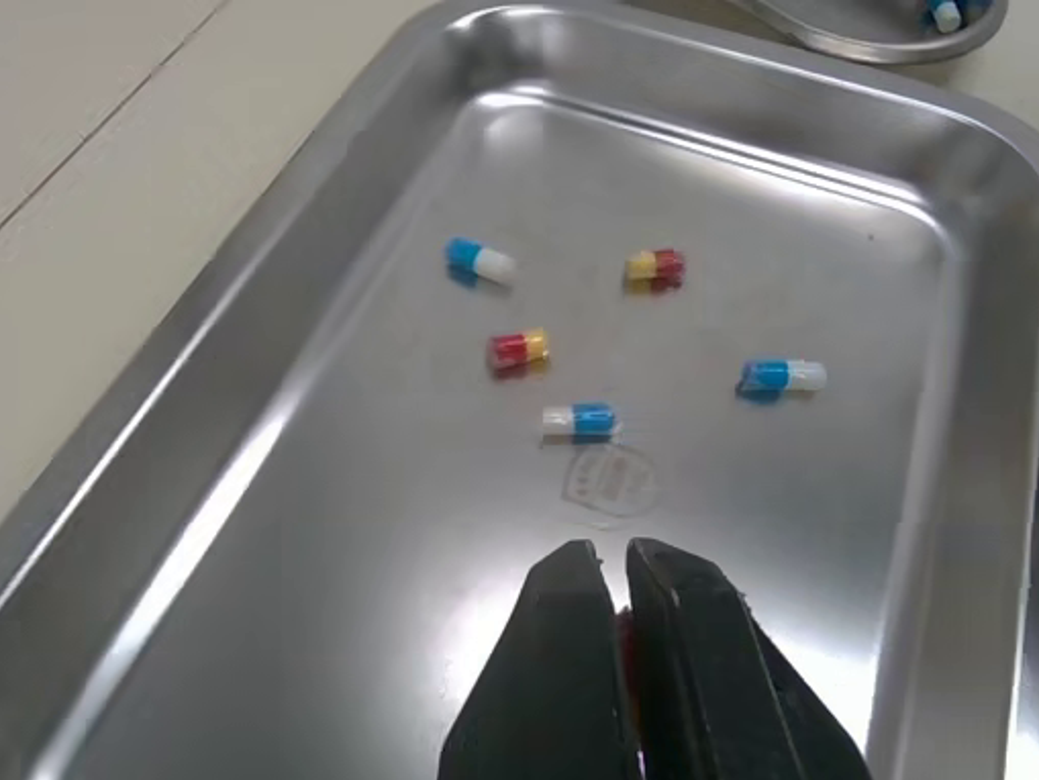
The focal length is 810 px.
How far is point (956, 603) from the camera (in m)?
0.18
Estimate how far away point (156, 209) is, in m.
0.23
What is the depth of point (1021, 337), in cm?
20.2
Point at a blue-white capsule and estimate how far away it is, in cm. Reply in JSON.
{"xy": [762, 376], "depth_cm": 20.8}
